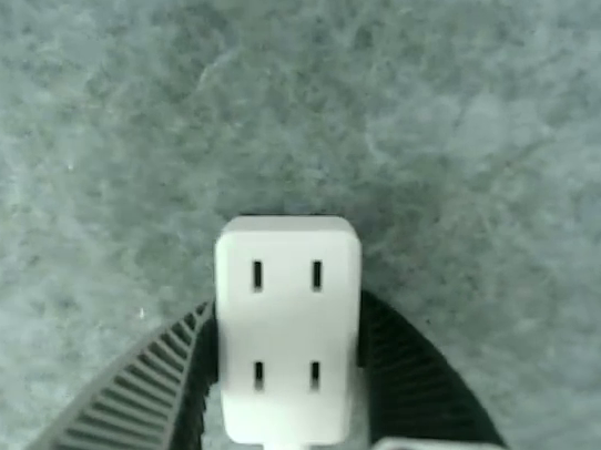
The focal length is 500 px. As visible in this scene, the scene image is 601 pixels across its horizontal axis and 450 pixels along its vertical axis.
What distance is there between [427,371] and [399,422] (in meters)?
0.02

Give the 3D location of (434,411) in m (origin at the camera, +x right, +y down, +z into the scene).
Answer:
(0.022, 0.031, 0.086)

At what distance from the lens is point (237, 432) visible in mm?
111

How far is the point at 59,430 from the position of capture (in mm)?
80

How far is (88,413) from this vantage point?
8.4cm

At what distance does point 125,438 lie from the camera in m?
0.08

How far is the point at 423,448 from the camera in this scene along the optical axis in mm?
77

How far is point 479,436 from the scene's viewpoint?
81 millimetres

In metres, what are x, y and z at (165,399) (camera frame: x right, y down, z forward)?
(-0.024, 0.031, 0.088)

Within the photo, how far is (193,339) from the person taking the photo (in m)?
0.10

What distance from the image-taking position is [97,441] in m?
0.08

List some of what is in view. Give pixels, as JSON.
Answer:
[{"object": "white outlet block", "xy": [287, 298]}]
